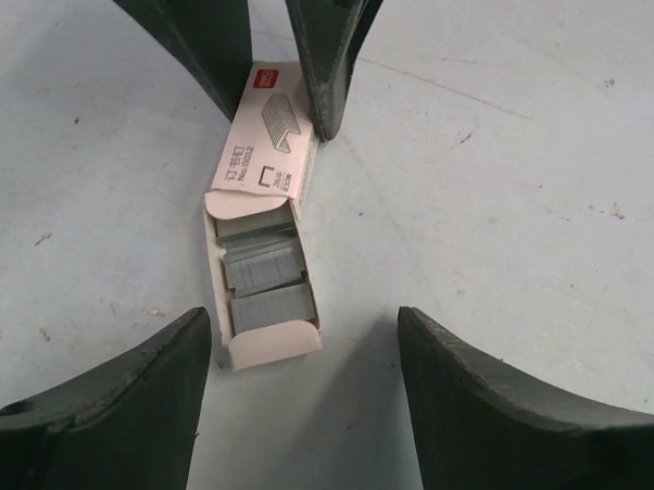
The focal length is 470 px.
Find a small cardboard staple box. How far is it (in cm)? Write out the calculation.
Pixel: (253, 212)
Opposite edges: (259, 62), (264, 363)
Apparent span = √((264 − 259)² + (363 − 62)²) = 301 px
Physical span ≈ 10.8 cm
Depth = focal length × physical span ÷ apparent span = 470 × 10.8 ÷ 301 = 16.9 cm
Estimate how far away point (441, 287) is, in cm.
15.8
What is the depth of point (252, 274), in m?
0.160
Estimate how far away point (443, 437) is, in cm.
10.0
